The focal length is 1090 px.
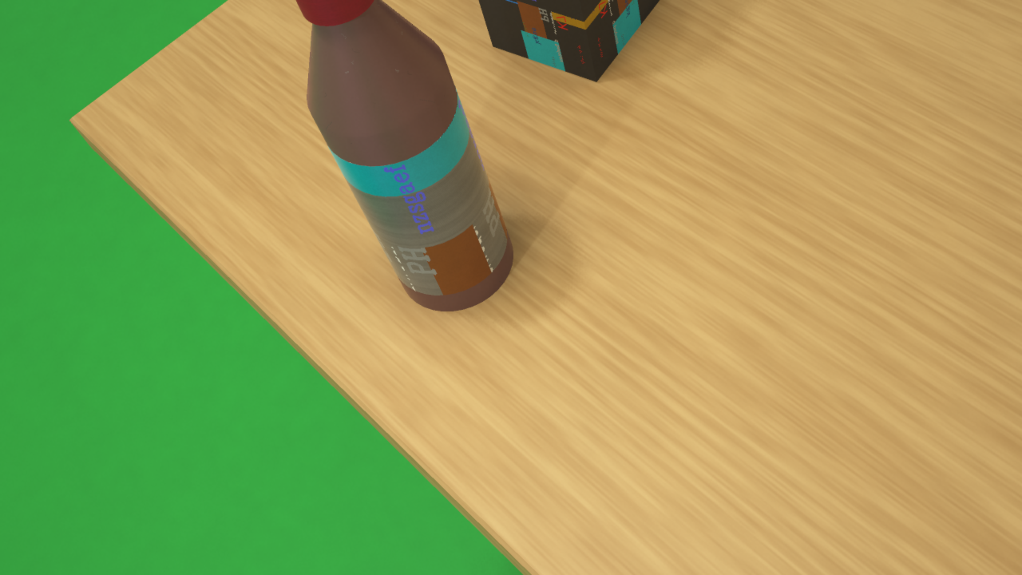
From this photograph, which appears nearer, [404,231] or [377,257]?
[404,231]

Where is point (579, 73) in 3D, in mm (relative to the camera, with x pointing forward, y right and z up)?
(601, 38, 118)

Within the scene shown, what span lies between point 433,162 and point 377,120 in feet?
0.117

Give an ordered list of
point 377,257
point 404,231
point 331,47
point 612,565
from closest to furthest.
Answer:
point 331,47, point 612,565, point 404,231, point 377,257

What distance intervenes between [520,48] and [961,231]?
257mm

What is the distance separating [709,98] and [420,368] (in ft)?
0.689

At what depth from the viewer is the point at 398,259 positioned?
50.6 centimetres

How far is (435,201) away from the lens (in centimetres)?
46.7

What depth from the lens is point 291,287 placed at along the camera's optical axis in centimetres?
56.4

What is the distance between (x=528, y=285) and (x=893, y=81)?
0.704ft

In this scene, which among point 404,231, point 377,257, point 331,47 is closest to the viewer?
point 331,47

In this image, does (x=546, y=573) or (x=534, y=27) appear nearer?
(x=546, y=573)

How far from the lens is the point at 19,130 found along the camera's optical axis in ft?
7.035

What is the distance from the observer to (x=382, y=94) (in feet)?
1.376

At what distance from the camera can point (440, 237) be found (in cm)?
48.6

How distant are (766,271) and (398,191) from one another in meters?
0.178

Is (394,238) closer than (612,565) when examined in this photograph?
No

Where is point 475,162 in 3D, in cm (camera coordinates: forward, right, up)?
(47.9, -1.6, 5.5)

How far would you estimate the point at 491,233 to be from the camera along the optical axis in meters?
0.509

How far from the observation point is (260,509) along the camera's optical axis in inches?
61.66

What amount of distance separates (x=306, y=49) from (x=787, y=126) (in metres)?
0.295

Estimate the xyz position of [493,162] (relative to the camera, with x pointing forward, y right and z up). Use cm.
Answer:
(58.2, -1.0, 6.7)

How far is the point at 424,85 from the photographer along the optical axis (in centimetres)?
42.7
